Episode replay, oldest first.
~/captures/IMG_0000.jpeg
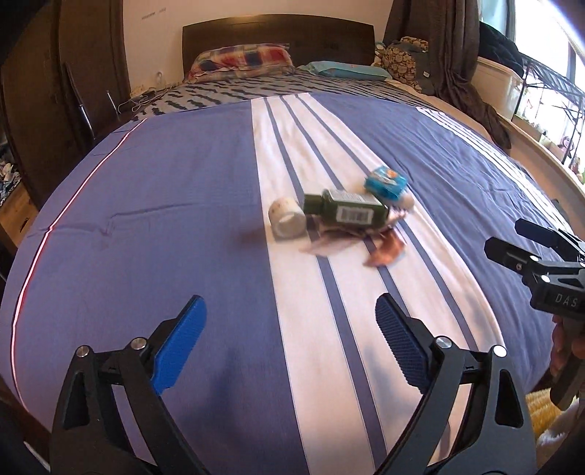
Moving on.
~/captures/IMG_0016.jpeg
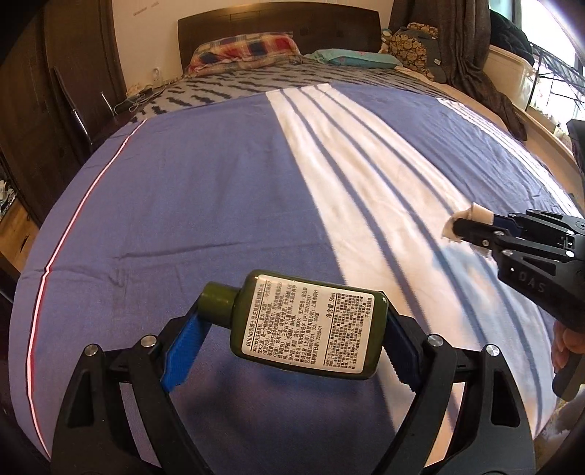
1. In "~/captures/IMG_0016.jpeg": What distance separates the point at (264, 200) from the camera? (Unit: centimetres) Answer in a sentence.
Along the camera's viewing axis, the point at (264, 200) is 24.1 cm out.
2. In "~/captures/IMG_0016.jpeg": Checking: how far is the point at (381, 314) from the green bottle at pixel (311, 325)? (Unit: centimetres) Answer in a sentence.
The vector from the point at (381, 314) to the green bottle at pixel (311, 325) has a length of 3.0 cm.
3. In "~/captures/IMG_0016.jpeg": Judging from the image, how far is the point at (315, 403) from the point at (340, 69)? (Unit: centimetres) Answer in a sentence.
The point at (315, 403) and the point at (340, 69) are 120.9 cm apart.
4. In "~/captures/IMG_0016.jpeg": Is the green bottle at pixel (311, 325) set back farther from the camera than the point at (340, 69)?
No.
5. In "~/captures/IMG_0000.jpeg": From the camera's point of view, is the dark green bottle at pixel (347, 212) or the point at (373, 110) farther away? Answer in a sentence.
In terms of distance to the camera, between the point at (373, 110) and the dark green bottle at pixel (347, 212) the larger belongs to the point at (373, 110).
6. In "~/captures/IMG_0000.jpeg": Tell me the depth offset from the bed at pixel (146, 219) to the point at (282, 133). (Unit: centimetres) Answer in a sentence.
The depth offset of the point at (282, 133) relative to the bed at pixel (146, 219) is 17.1 cm.
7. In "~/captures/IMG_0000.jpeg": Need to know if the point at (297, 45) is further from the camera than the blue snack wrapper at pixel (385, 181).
Yes.
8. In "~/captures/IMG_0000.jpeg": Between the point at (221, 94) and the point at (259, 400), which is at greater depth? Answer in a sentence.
Depth comparison of the point at (221, 94) and the point at (259, 400): the farther is the point at (221, 94).
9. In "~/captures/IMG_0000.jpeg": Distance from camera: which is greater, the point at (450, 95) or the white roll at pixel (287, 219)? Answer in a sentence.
From the camera's viewpoint, the farther of the point at (450, 95) and the white roll at pixel (287, 219) is the point at (450, 95).
